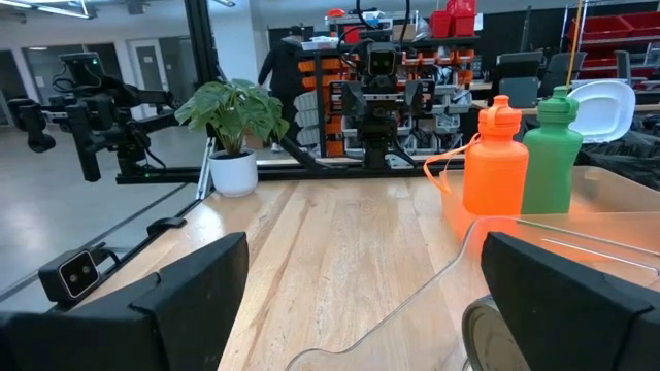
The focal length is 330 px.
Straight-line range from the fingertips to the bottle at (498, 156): 35.7 centimeters.
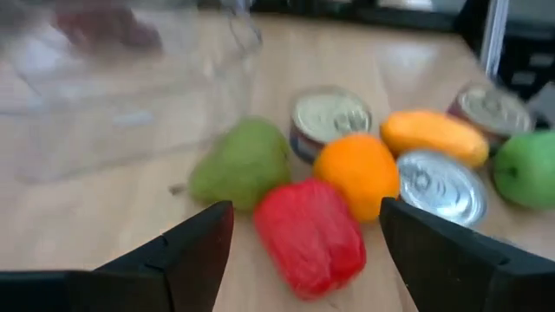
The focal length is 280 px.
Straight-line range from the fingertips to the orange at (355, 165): 12.3 centimeters.
